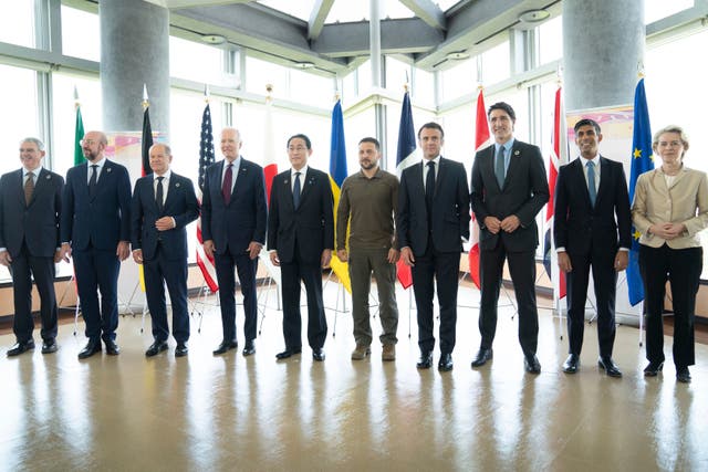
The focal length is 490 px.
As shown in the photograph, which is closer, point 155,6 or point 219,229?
point 219,229

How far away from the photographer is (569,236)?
3111 millimetres

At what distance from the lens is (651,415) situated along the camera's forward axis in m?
2.44

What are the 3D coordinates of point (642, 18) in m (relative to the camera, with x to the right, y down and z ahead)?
(2.67, -2.02, 4.52)

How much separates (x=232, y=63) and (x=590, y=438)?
23.1ft

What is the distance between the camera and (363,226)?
11.1ft

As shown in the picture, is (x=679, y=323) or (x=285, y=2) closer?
(x=679, y=323)

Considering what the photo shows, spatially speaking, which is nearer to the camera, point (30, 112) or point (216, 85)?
point (30, 112)

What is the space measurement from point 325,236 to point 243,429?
60.2 inches

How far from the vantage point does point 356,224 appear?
3412 millimetres

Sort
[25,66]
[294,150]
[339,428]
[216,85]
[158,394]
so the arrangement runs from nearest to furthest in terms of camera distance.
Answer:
[339,428] < [158,394] < [294,150] < [25,66] < [216,85]

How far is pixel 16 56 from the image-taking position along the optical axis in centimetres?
525

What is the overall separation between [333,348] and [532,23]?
5174mm

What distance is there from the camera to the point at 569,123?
4.70 m

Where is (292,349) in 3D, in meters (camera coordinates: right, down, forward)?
(-0.46, 0.85, 3.63)

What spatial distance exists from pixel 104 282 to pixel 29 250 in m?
0.64

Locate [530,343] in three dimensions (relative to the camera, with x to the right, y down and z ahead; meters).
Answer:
(1.14, 0.69, 3.14)

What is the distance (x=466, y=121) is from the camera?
26.0 ft

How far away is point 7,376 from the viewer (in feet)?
10.6

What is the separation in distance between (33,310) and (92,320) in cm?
194

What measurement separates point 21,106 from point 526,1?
6.00 metres

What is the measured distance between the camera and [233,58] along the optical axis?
752cm

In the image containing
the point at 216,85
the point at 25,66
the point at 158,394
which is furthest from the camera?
the point at 216,85
